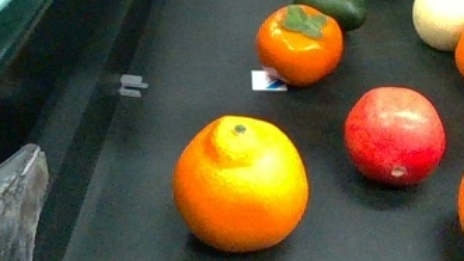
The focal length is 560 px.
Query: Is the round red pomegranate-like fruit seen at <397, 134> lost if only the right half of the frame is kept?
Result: no
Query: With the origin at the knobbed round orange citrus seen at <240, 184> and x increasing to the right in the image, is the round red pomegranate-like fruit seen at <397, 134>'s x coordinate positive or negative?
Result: positive
